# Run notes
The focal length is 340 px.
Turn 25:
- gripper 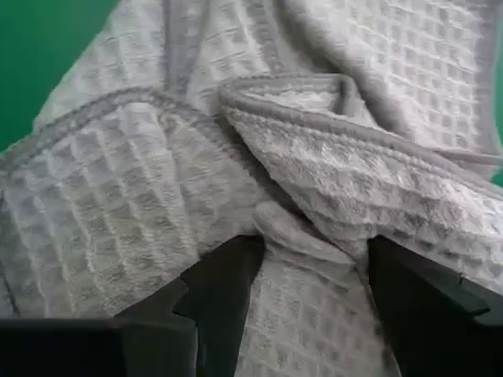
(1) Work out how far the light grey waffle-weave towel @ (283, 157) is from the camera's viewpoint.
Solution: 3.5 inches.
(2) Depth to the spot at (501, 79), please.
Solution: 5.4 inches.
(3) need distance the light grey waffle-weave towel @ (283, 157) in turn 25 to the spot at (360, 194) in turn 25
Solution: 0.9 inches.
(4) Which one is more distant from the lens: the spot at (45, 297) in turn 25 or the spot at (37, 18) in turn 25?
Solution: The spot at (37, 18) in turn 25.
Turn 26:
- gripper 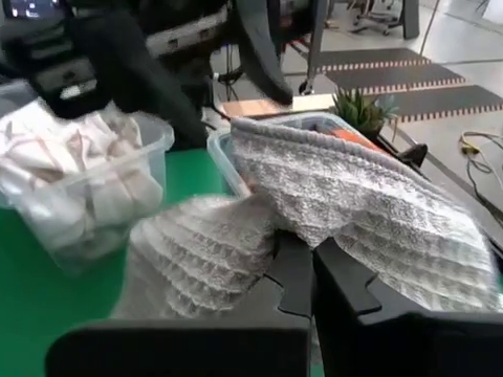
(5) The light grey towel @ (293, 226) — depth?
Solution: 3.9 inches.
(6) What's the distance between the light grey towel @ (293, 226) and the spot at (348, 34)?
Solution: 187.9 inches.
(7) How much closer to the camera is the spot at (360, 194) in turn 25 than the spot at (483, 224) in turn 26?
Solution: 64.9 inches.
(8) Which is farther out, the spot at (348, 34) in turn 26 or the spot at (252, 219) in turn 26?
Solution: The spot at (348, 34) in turn 26.
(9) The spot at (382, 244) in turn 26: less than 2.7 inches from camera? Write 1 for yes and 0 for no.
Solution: 0
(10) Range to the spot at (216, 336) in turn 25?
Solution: 2.8 inches.
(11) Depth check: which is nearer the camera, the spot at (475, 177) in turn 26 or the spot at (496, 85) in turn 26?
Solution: The spot at (475, 177) in turn 26.
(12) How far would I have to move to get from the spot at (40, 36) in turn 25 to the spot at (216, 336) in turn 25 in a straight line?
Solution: 4.0 inches.
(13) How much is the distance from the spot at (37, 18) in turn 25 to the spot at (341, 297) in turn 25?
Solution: 4.9 inches.
